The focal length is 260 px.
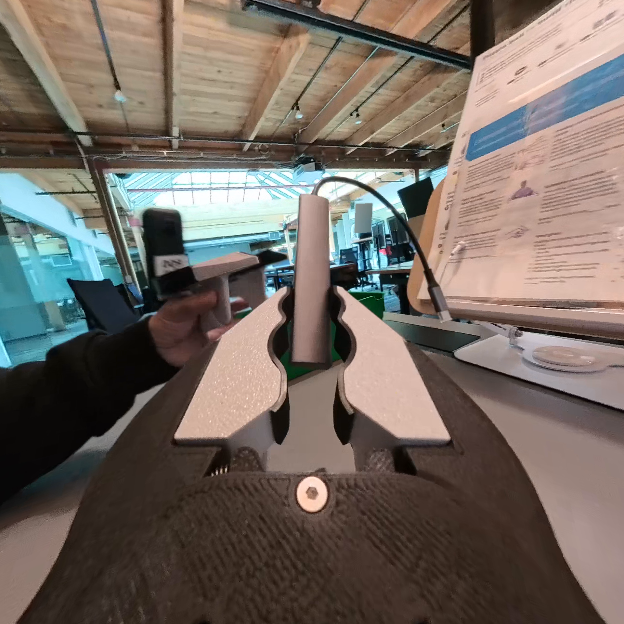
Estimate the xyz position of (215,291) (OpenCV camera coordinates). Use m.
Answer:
(-0.089, -0.019, 0.242)

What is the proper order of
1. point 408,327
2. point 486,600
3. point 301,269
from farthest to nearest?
point 408,327, point 301,269, point 486,600

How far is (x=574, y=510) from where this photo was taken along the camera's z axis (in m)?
0.176

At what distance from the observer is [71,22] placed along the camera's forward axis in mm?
2479

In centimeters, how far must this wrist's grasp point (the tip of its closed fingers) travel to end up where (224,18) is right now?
404.3

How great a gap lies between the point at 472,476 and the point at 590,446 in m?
0.274

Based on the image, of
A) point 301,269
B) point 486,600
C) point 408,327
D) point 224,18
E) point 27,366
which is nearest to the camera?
point 486,600

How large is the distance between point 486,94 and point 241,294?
1.605 feet

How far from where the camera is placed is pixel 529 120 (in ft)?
1.097

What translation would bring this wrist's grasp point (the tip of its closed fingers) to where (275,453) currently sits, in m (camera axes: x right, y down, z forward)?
(-0.038, 0.163, 0.122)

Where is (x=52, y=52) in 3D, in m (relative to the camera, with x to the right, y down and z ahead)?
(-2.729, -2.733, 2.757)

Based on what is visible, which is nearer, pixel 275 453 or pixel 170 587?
pixel 170 587

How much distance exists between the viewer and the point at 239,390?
7.5 centimetres

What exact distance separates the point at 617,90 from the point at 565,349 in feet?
0.985

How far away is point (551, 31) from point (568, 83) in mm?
126

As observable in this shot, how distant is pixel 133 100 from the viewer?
11.882 ft

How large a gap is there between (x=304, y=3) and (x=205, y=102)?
2.182 m

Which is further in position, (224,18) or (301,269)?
(224,18)

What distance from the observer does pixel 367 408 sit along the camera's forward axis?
0.229 feet

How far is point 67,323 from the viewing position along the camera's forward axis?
4724mm

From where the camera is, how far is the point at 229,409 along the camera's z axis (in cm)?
6.9

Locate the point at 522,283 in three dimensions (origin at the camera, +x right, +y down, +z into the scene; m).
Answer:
(0.232, -0.031, 0.290)

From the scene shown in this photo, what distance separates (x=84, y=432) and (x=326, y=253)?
319mm

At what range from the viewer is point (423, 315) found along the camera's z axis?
9.782 ft

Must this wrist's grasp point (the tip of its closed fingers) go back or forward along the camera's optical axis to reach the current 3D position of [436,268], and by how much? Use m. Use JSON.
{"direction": "forward", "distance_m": 0.238}

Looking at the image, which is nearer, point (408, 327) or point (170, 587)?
point (170, 587)

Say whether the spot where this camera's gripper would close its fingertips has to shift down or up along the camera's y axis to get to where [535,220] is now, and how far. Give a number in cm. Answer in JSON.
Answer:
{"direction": "up", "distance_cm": 9.1}
